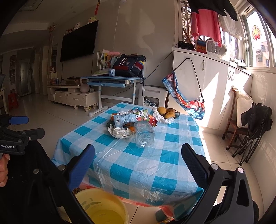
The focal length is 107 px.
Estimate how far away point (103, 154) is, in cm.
27.6
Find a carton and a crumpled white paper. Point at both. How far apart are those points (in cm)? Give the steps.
Carton: pixel (132, 118), depth ≈ 36.0 cm
Crumpled white paper: pixel (120, 133), depth ≈ 33.1 cm
Gap in the image plane ≈ 5.9 cm
Depth gap = 36.0 - 33.1 = 2.9 cm
Straight-line distance = √(gap in the image plane² + depth gap²) = √(5.9² + 2.9²) = 6.6 cm
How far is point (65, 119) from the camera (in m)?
1.309
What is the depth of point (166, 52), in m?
1.238
